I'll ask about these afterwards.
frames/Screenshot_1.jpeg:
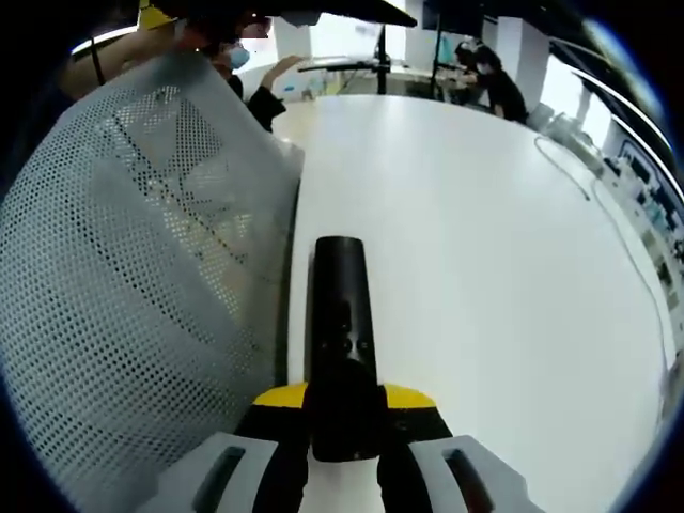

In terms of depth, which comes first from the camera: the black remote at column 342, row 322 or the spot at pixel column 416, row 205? black remote at column 342, row 322
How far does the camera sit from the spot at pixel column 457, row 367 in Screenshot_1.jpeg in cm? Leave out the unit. 12.8
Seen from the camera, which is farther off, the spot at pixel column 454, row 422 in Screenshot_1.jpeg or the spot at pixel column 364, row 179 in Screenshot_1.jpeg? spot at pixel column 364, row 179 in Screenshot_1.jpeg
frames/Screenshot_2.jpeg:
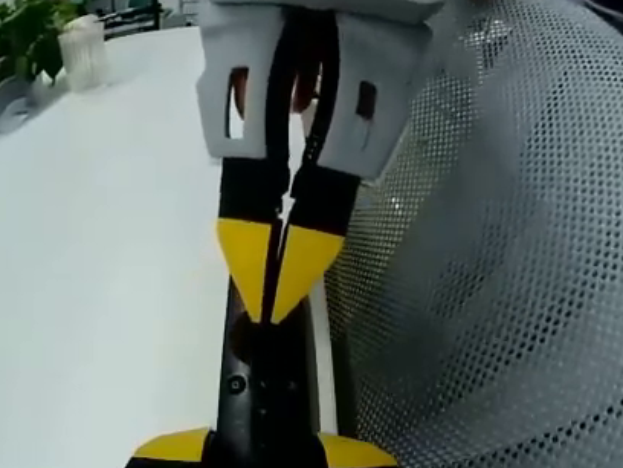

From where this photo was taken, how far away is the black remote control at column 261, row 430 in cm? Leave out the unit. 10.3
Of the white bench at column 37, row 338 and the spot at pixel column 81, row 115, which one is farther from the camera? spot at pixel column 81, row 115
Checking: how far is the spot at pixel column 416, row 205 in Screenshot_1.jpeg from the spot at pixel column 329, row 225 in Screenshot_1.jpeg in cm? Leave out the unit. 9.2
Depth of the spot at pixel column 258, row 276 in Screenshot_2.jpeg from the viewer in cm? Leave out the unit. 12.3
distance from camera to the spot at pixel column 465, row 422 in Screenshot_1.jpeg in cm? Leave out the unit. 10.7
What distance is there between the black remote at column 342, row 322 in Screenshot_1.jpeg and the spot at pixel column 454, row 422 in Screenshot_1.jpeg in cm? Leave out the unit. 9.9
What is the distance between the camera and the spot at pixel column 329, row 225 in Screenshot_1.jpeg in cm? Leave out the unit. 19.8
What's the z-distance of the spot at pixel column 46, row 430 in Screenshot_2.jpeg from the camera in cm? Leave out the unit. 8.9
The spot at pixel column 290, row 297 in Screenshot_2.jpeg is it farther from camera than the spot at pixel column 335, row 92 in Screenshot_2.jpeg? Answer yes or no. yes
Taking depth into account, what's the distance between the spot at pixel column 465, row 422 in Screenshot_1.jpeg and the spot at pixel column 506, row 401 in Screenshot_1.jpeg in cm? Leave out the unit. 3.6
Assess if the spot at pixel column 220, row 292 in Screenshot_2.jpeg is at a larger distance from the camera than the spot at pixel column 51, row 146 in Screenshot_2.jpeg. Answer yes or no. no
